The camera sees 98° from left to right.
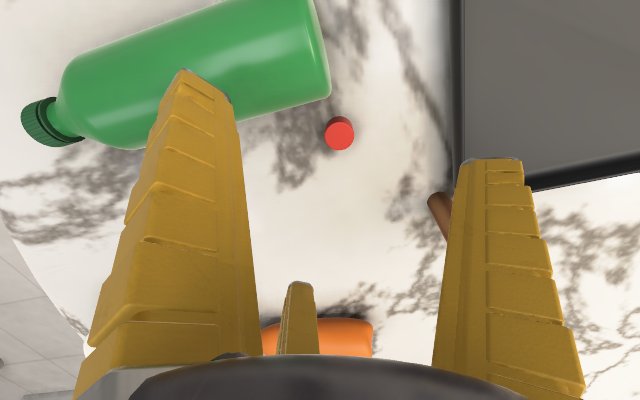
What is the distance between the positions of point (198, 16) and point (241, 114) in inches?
1.80

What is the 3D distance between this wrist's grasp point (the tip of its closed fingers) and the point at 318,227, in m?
0.112

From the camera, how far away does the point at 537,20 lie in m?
0.154

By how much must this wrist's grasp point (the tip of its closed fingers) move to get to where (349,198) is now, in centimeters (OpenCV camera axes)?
(2.0, -0.1, 9.1)

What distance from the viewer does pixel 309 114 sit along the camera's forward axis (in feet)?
0.625

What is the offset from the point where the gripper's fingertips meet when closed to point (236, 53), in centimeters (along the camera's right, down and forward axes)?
(-4.1, -6.5, -1.3)

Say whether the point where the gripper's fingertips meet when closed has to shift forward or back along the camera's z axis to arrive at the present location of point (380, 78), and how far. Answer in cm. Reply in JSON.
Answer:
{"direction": "forward", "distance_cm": 4.1}

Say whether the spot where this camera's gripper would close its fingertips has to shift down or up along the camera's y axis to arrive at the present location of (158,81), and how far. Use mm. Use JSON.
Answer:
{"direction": "up", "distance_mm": 56}

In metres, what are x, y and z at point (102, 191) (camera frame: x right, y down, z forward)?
(-0.182, -0.007, 0.232)

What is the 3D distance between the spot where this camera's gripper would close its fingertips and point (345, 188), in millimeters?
88

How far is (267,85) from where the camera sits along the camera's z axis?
130mm

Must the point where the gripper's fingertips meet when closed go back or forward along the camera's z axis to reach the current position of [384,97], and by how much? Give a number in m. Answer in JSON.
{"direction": "forward", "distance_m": 0.047}

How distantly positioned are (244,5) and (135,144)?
0.099m

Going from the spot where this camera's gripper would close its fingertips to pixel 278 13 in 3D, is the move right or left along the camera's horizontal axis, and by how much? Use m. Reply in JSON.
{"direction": "left", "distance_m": 0.022}

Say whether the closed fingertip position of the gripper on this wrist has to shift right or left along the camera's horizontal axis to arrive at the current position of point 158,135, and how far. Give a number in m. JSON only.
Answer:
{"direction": "left", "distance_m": 0.049}

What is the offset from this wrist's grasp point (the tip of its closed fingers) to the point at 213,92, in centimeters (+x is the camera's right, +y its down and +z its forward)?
(-4.2, -3.8, -3.8)

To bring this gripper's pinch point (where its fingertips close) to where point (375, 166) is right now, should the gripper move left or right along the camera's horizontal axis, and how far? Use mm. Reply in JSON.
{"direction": "right", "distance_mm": 37}

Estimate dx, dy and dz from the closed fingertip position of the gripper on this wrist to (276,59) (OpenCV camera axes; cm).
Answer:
(-2.4, -6.2, -1.3)

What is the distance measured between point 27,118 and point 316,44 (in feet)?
0.570

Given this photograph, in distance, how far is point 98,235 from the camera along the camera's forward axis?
10.22 inches
